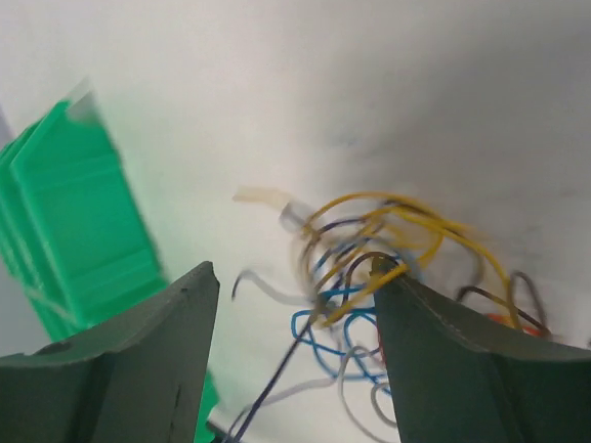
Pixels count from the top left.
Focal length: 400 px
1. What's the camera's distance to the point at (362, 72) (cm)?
About 16.0 cm.
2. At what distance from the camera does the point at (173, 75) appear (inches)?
About 9.8 in.
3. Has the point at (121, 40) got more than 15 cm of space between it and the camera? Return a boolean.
True
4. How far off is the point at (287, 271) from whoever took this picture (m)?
About 0.249 m.
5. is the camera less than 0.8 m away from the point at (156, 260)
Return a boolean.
True
